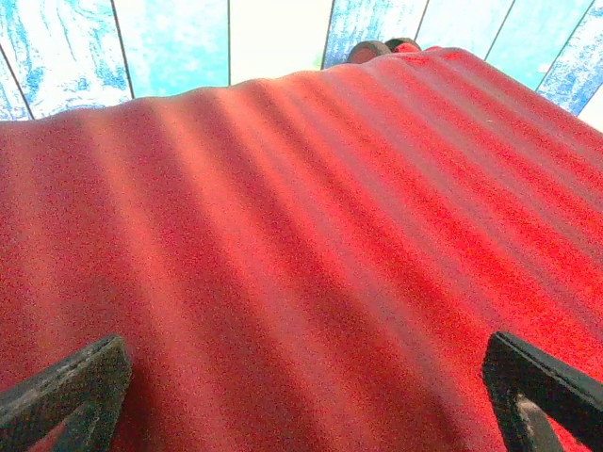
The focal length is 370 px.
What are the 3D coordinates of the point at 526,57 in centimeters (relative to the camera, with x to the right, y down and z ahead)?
(25.9, -19.6, 42.2)

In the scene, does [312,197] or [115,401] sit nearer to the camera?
[115,401]

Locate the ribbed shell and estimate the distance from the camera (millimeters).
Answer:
[311, 236], 133 millimeters

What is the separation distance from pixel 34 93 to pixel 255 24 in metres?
0.22

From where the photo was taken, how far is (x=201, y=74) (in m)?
0.36

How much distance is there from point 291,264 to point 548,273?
3.80 inches

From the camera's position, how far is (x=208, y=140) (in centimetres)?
15.6

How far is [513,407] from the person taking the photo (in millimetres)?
83

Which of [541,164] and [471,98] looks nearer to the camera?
[541,164]

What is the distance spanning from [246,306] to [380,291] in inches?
1.75

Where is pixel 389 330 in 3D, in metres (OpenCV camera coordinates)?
(0.027, 0.032, 0.115)

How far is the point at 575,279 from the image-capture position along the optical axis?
136 mm

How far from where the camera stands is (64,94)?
13.64 inches

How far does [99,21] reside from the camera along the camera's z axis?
1.015 ft

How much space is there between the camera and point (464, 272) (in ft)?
0.43

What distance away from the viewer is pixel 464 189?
0.519 feet

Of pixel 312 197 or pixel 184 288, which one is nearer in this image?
pixel 184 288

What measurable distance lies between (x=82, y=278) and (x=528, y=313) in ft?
0.48
